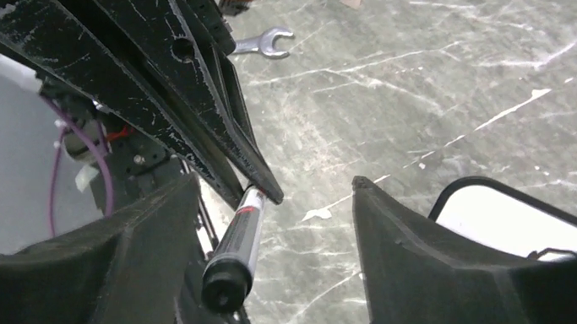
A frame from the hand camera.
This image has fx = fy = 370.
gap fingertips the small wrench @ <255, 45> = 0.398 metres
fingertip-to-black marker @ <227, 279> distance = 0.071 metres
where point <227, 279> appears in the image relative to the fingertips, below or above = below
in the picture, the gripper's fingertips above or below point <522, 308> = above
